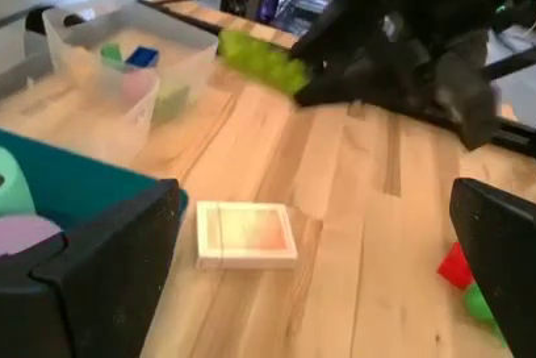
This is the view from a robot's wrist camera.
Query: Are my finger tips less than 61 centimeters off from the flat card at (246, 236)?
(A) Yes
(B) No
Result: A
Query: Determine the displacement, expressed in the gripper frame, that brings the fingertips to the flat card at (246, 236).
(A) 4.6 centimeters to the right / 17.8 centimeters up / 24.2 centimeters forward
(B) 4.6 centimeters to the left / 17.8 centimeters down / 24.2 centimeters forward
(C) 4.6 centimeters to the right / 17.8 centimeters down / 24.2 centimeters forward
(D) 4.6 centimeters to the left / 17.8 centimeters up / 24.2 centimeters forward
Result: B
